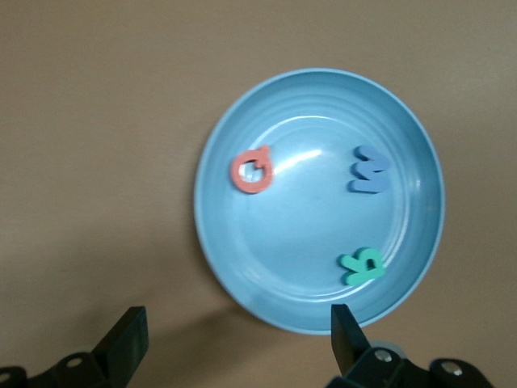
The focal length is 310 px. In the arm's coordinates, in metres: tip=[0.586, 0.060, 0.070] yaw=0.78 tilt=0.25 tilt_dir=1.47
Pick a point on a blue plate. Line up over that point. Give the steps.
Blue plate: pixel (241, 267)
Where the gripper would land: (229, 286)
Error right in the picture ≈ 0.011 m
Error up in the picture ≈ 0.009 m
Picture right, in the arm's axes = (cos(yaw), sin(yaw)) = (cos(0.78), sin(0.78)) = (0.711, 0.703)
Picture up, in the arm's axes = (-sin(yaw), cos(yaw)) = (-0.703, 0.711)
Move = error right × picture right + error up × picture up = 0.011 × (0.711, 0.703) + 0.009 × (-0.703, 0.711) = (0.001, 0.014) m
New position = tip + move = (0.586, 0.060) + (0.001, 0.014) = (0.587, 0.074) m
Distance to move = √(0.001² + 0.014²) = 0.014 m
Lined up before moving (within 0.02 m)? 0.014 < 0.02, so yes
